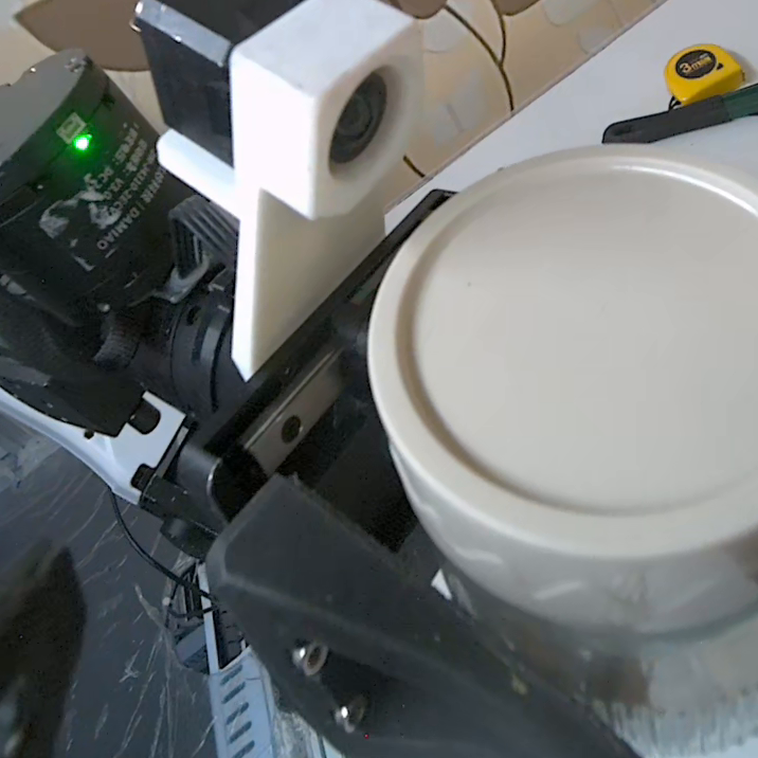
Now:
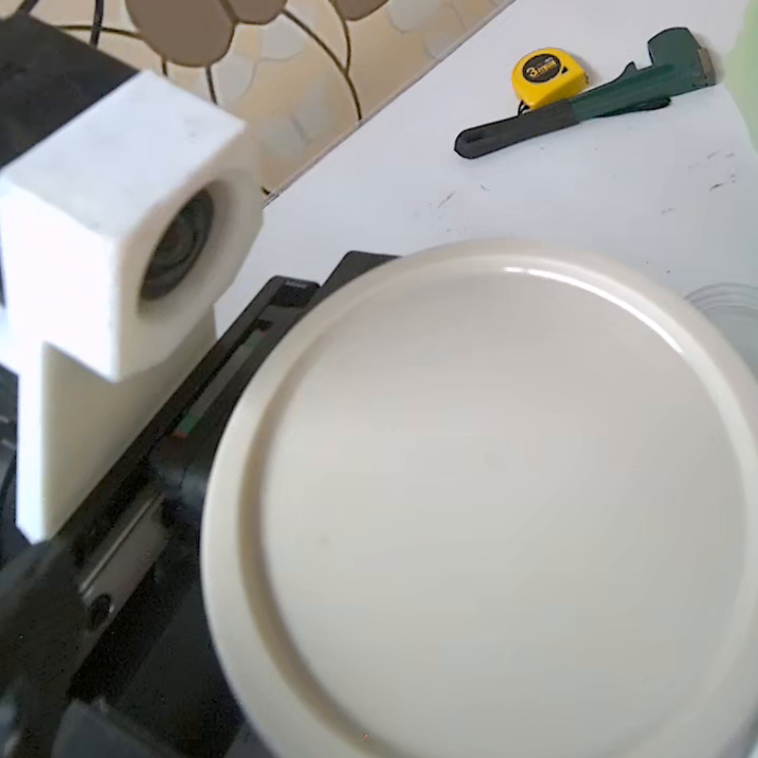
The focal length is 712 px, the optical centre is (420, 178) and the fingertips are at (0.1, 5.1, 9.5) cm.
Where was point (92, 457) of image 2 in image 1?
[289, 307]
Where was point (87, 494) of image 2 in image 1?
[283, 341]
